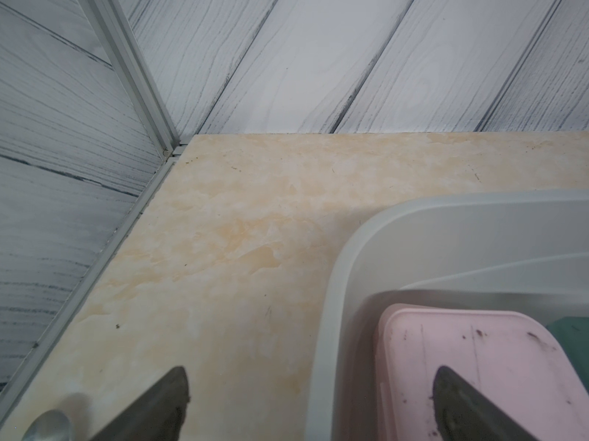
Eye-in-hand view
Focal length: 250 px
[request] Farther one, the spot at (441, 377) or the spot at (507, 350)?
[reply] I think the spot at (507, 350).
[request] The spot at (525, 106) — depth (m)?
[reply] Roughly 0.337m from the viewpoint.
[request] Is the spot at (273, 397) in excess of 0.1m from the lens? Return a boolean.
[reply] True
[request] Can you tell how far the spot at (24, 290) is from the camera (m)?
[reply] About 0.243m from the camera.
[request] Determine whether the spot at (81, 97) is located at a distance greater than 0.5m from the camera. Return a boolean.
[reply] False
[request] How far away does the spot at (404, 186) sit from the point where this was shot (m)?
[reply] About 0.287m from the camera.
[request] What distance separates the spot at (273, 397) from the spot at (507, 350) (m)?
[reply] approx 0.135m
[request] Distance, the spot at (81, 97) to the spot at (441, 377) (m)?
[reply] Looks like 0.421m.
